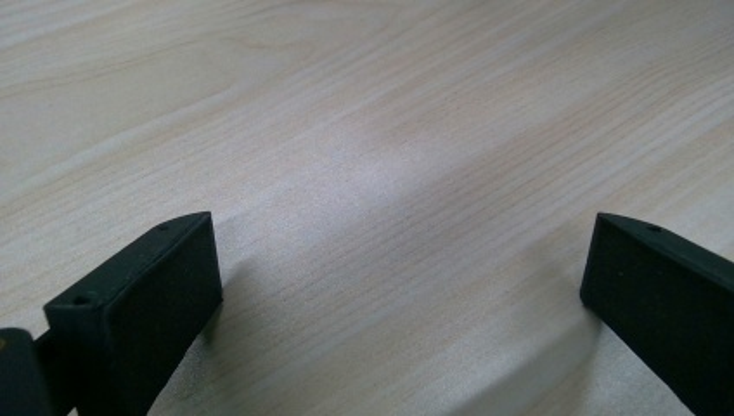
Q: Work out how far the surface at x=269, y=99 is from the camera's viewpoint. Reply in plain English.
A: It's 18.0 cm away.
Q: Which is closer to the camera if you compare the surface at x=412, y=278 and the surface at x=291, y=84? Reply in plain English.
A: The surface at x=412, y=278, by the look of it.
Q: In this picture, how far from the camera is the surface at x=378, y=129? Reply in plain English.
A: Roughly 17.3 cm from the viewpoint.
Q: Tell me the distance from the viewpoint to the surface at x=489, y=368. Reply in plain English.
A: The surface at x=489, y=368 sits about 12.8 cm away.
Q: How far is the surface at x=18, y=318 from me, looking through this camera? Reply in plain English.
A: Its depth is about 13.4 cm.
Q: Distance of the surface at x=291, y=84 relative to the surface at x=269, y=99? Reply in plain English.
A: Approximately 1.4 cm.
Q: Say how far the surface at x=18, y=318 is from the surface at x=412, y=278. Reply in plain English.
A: About 14.3 cm, straight-line.
